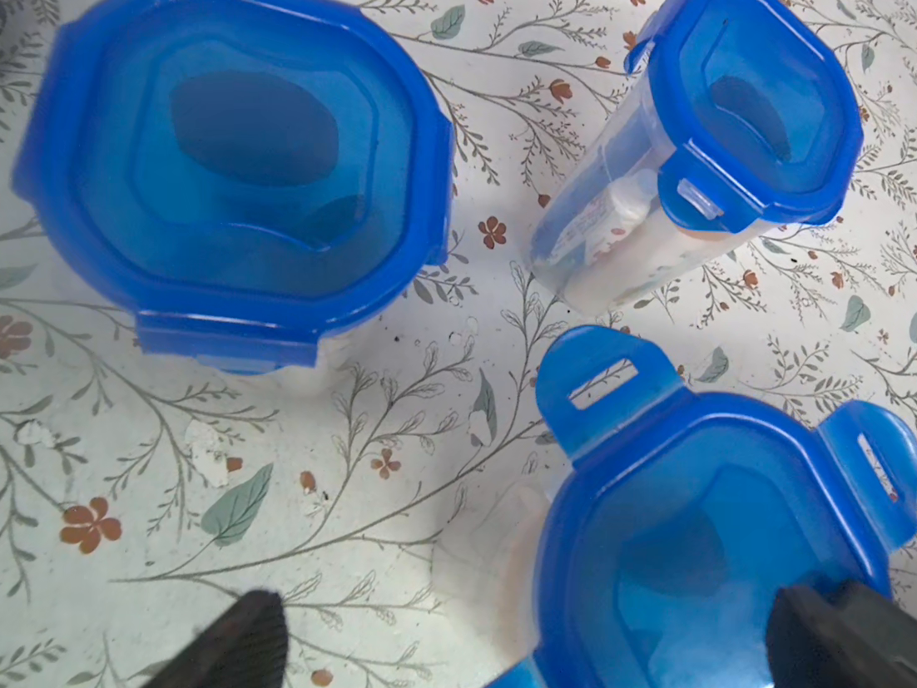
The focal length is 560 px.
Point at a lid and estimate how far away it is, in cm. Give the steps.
Pixel: (200, 235)
Edges: (86, 278), (386, 35)
Size in pixels = √((386 − 86)² + (278 − 35)²) = 386 px
Real size ≈ 8.6 cm
Depth = focal length × real size ÷ size in pixels = 560 × 8.6 ÷ 386 = 12.5 cm
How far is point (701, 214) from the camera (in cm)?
18.9
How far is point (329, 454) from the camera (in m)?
0.243
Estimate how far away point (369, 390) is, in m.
0.255
